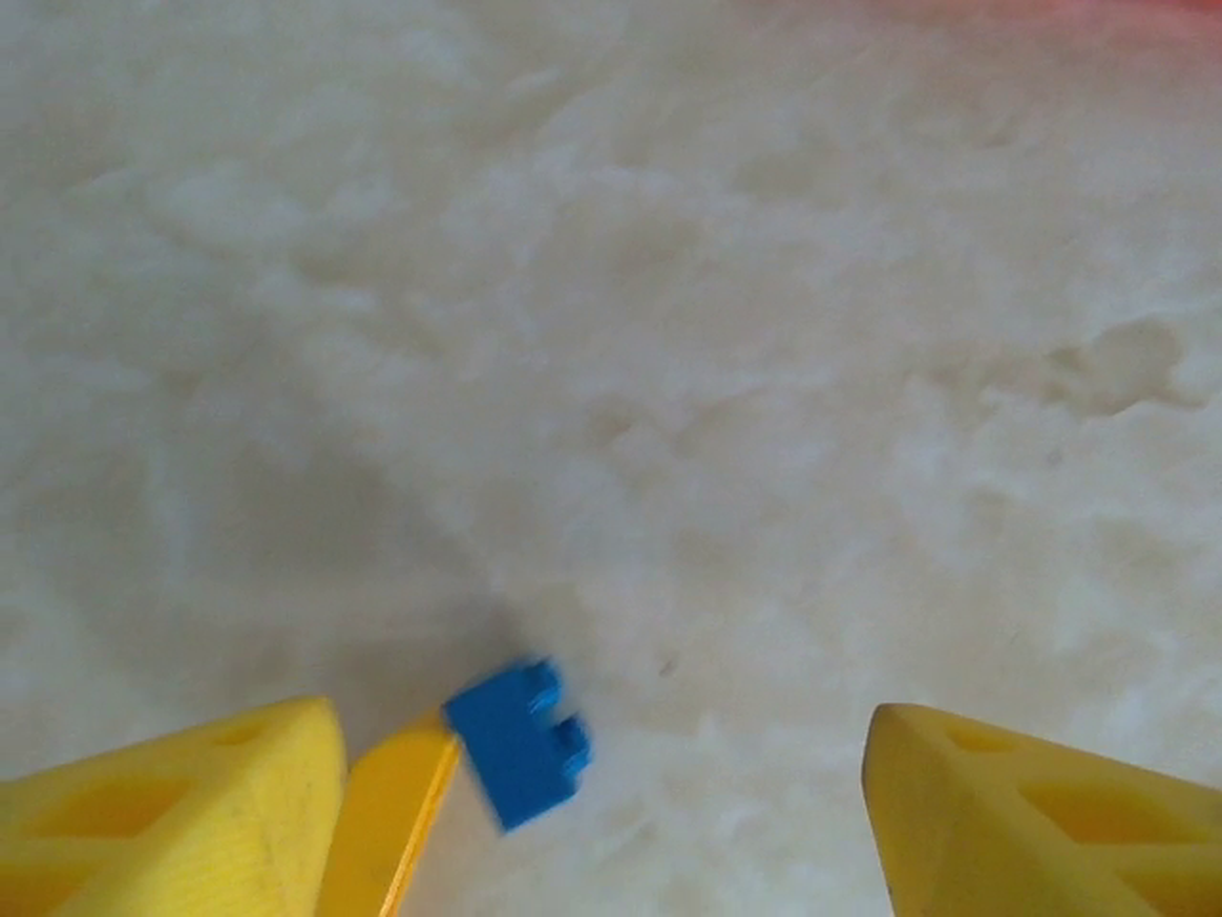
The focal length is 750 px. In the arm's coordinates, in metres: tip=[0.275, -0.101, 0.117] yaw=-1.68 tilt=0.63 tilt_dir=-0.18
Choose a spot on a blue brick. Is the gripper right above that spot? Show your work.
Blue brick: pixel (520, 744)
Going straight down, the gripper lands at: (581, 661)
Error right in the image ~ -0.014 m
Error up in the image ~ -0.016 m
Image right, in the arm's axes = (cos(yaw), sin(yaw)) = (cos(-1.68), sin(-1.68)) = (-0.109, -0.994)
Image up, in the arm's axes = (-sin(yaw), cos(yaw)) = (0.994, -0.109)
Move = error right * image right + error up * image up = -0.014 * (-0.109, -0.994) + (-0.016) * (0.994, -0.109) = (-0.014, 0.016) m
New position = tip + move = (0.275, -0.101) + (-0.014, 0.016) = (0.261, -0.085) m
Distance to move = sqrt((-0.014)**2 + 0.016**2) = 0.021 m
Lined up (within 0.02 m)? 0.021 >= 0.02, so no
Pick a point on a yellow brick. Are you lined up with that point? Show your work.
Yellow brick: pixel (392, 826)
Going straight down, the gripper lands at: (581, 661)
Error right in the image ~ -0.042 m
Error up in the image ~ -0.033 m
Image right, in the arm's axes = (cos(yaw), sin(yaw)) = (cos(-1.68), sin(-1.68)) = (-0.109, -0.994)
Image up, in the arm's axes = (-sin(yaw), cos(yaw)) = (0.994, -0.109)
Move = error right * image right + error up * image up = -0.042 * (-0.109, -0.994) + (-0.033) * (0.994, -0.109) = (-0.028, 0.045) m
New position = tip + move = (0.275, -0.101) + (-0.028, 0.045) = (0.247, -0.056) m
Distance to move = sqrt((-0.028)**2 + 0.045**2) = 0.053 m
Lined up (within 0.02 m)? 0.053 >= 0.02, so no
